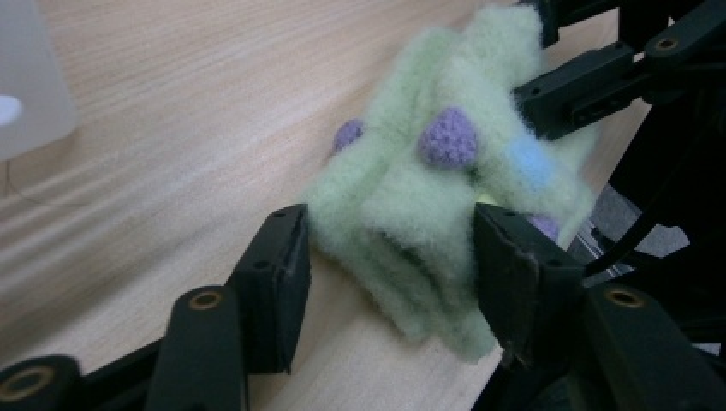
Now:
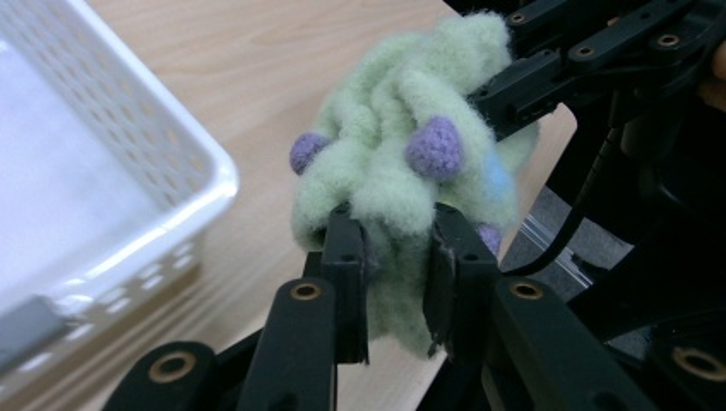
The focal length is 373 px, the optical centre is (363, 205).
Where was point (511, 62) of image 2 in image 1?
moved
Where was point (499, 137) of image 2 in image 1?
moved
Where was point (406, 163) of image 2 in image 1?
moved
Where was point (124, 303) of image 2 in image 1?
out of view
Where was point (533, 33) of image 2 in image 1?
moved
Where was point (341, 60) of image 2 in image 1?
out of view
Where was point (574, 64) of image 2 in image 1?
moved
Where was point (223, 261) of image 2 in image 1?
[127, 140]
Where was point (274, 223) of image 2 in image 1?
[238, 93]
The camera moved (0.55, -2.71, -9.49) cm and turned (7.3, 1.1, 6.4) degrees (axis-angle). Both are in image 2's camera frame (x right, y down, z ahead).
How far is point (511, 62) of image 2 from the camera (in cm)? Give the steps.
Same point in image 1: it moved, so can't triangulate
Estimated depth: about 12.5 cm
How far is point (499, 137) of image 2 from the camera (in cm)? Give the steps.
Same point in image 1: it moved, so can't triangulate
Estimated depth: about 12.4 cm
